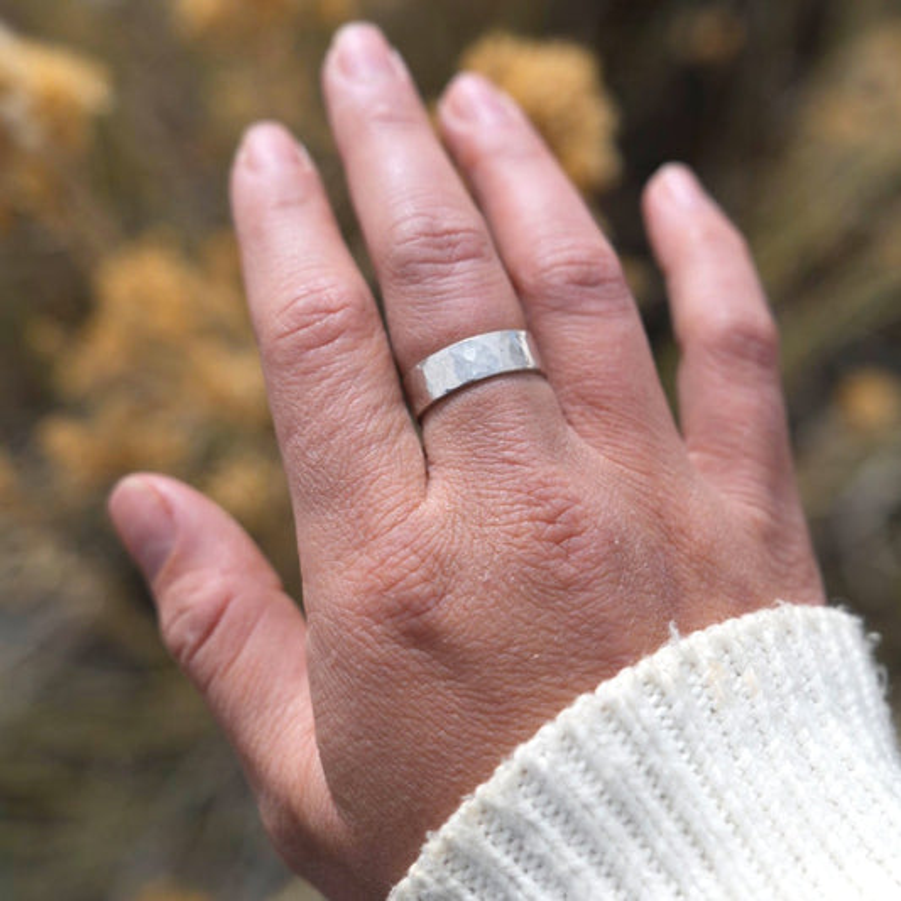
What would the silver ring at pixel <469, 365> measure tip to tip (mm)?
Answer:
20
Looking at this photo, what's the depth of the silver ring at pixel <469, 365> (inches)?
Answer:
7.4
